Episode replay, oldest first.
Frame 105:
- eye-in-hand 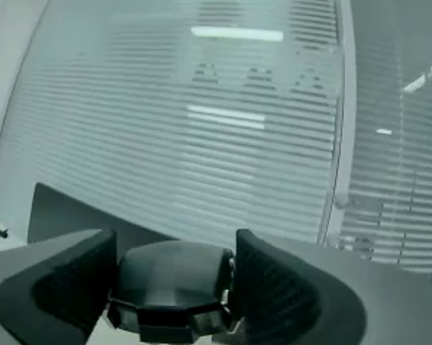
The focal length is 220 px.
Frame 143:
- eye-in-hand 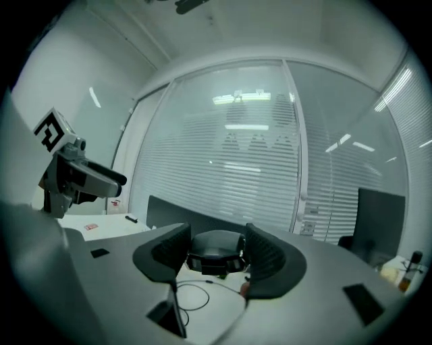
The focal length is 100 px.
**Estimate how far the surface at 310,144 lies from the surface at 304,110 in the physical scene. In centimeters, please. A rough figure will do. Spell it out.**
Twenty-four centimetres.

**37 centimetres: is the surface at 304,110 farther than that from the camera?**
Yes.

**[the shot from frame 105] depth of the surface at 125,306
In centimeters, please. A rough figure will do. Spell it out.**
Nine centimetres.

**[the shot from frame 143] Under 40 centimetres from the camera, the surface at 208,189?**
No.

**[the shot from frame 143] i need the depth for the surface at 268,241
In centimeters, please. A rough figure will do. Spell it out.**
Six centimetres.

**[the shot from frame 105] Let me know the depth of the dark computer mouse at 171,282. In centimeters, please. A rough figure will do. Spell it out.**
Nine centimetres.

